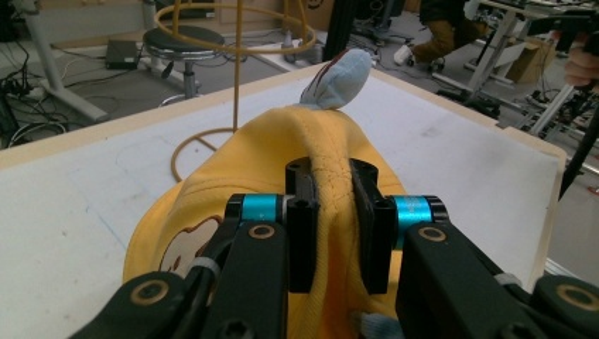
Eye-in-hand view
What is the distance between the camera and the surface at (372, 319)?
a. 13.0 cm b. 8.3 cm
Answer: b
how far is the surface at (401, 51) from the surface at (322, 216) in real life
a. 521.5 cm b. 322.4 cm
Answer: b
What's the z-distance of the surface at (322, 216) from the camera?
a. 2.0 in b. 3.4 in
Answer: b
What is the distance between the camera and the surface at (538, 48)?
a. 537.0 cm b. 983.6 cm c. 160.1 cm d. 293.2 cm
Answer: d
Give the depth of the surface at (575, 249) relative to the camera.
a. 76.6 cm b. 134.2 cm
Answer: b
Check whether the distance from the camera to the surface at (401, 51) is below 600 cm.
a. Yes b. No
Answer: a
